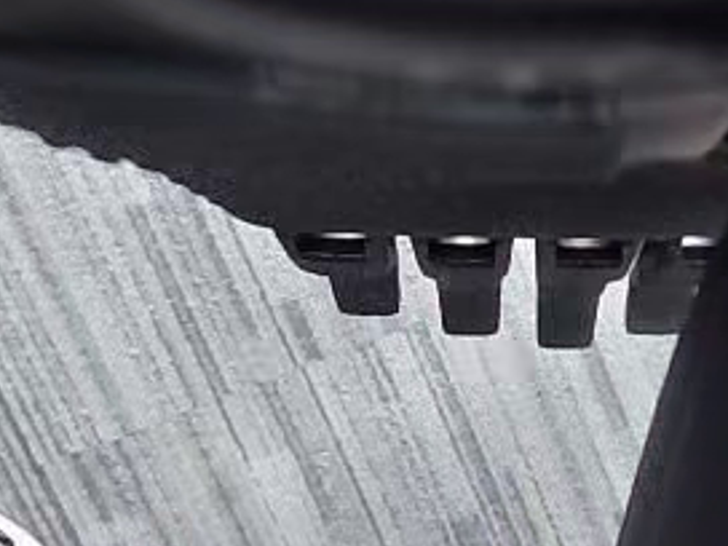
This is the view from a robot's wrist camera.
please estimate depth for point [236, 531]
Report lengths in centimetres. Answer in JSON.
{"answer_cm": 56.4}
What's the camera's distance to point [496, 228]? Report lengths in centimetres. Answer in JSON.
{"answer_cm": 9.1}
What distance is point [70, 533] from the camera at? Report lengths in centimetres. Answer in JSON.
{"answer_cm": 54.8}
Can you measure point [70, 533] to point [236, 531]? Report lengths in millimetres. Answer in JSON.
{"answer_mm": 102}
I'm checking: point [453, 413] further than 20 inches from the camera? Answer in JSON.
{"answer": true}
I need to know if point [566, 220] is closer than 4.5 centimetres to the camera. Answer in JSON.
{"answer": false}
